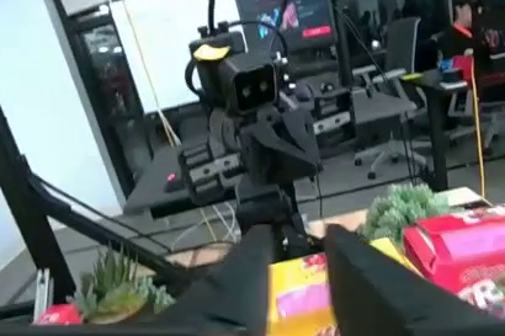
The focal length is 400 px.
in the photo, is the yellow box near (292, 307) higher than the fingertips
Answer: no
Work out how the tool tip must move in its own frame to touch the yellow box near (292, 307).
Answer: right by 0.2 centimetres, down by 5.4 centimetres and forward by 3.8 centimetres
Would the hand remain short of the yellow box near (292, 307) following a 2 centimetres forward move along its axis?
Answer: yes
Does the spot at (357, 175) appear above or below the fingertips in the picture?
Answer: above
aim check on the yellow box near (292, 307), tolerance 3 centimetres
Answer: no
